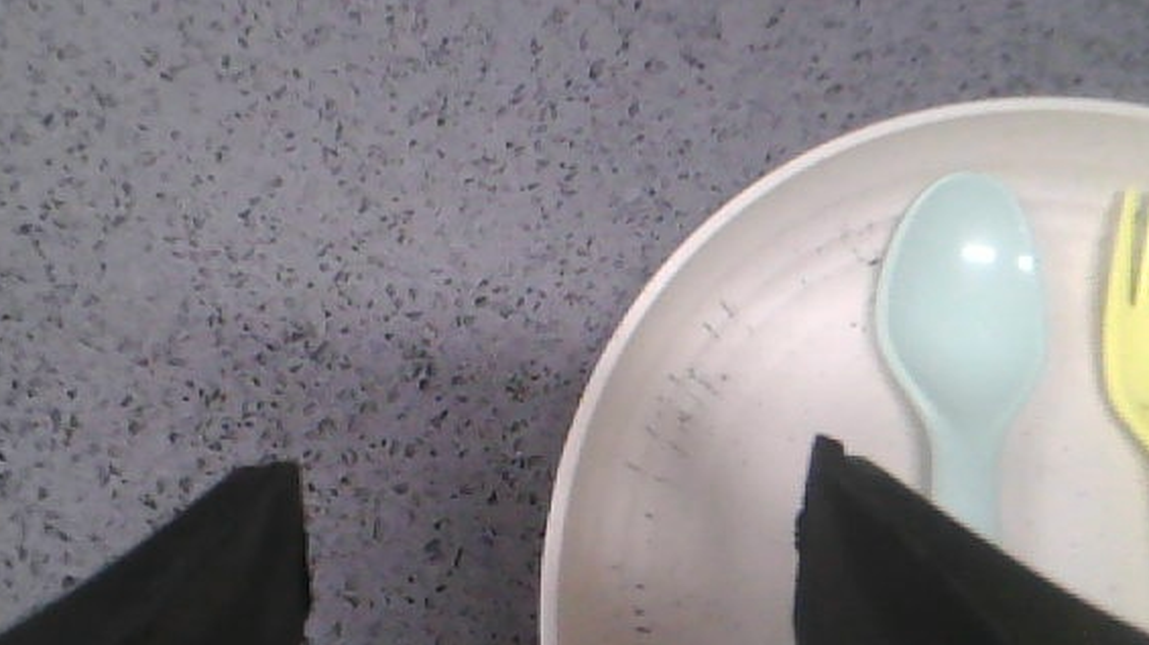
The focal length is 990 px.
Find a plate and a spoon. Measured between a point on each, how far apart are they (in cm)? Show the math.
Plate: at (743, 353), depth ≈ 20.5 cm
Spoon: at (960, 296), depth ≈ 20.4 cm
Offset across the image ≈ 4.5 cm
Depth offset = 20.5 - 20.4 = 0.1 cm
Distance = sqrt(offset across the image^2 + depth offset^2) = sqrt(4.5^2 + 0.1^2) = 4.5 cm
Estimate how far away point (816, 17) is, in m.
0.24
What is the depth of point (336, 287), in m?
0.22
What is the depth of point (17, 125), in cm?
23.1
